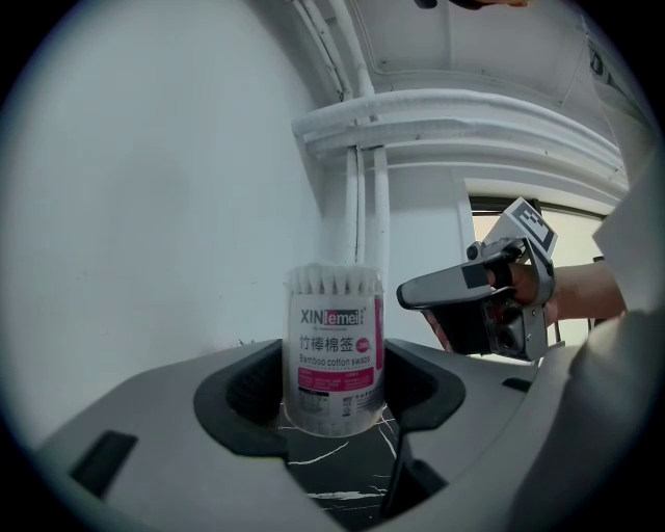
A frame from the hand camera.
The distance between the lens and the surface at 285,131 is 80.1 cm.
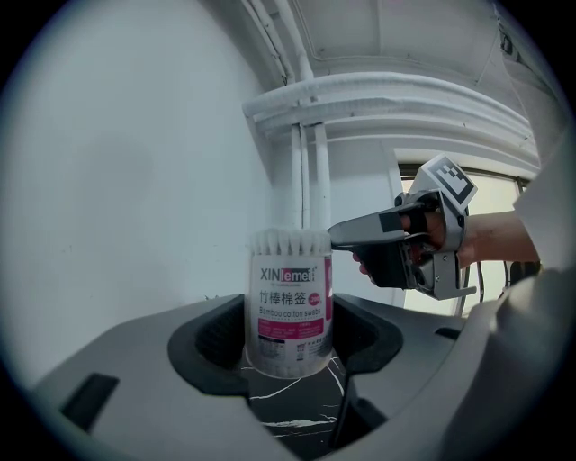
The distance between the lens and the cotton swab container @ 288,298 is 6.3 cm.
